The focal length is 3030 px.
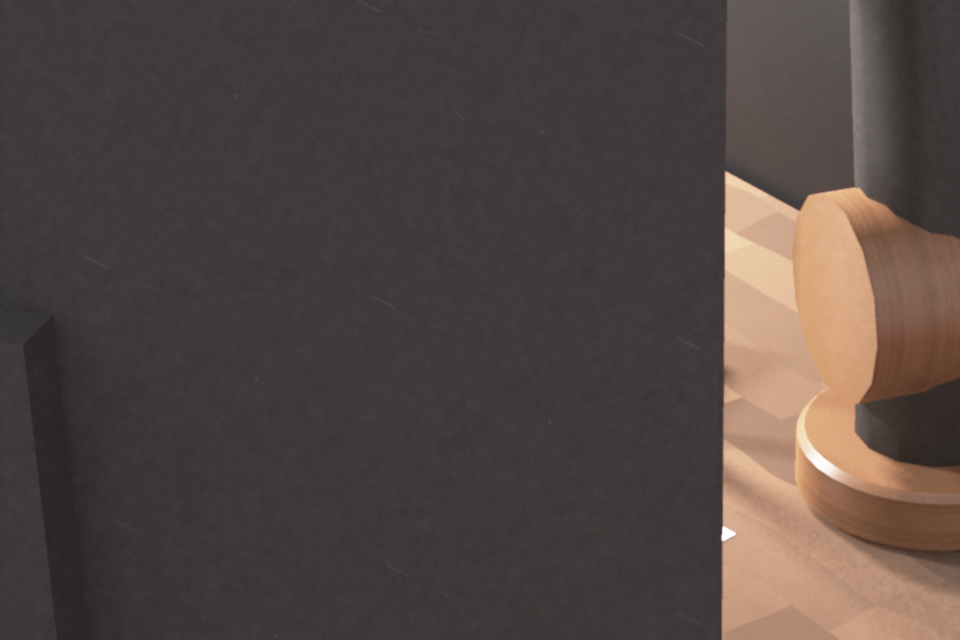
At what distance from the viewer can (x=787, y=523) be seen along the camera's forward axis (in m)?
1.55

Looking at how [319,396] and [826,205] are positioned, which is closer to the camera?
[319,396]

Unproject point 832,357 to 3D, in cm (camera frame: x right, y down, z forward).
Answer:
(17.7, 1.9, 152.2)

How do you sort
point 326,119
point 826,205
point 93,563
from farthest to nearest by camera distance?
point 826,205, point 93,563, point 326,119

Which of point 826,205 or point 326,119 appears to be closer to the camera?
point 326,119

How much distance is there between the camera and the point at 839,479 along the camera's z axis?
1524mm

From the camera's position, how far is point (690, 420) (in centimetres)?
109.8

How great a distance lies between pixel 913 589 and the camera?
4.893 ft

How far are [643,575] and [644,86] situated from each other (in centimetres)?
20.0

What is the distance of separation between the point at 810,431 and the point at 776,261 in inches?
10.41

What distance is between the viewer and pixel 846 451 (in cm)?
154.2

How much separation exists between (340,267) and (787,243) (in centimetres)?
74.9

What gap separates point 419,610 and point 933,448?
42.6cm

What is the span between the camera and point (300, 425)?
115.8cm

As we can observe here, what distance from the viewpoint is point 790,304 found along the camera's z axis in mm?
1760

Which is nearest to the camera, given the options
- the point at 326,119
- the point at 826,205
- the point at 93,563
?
the point at 326,119

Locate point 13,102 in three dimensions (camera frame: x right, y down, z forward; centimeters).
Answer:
(-17.5, -8.1, 113.5)

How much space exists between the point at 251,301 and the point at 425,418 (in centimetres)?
7.9

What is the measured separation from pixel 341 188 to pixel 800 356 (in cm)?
64.7

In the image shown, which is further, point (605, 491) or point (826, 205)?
point (826, 205)

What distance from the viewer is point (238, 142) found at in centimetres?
110.9

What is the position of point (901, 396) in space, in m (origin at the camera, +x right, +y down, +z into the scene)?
(0.210, 0.038, 1.513)

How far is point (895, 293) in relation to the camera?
4.785ft
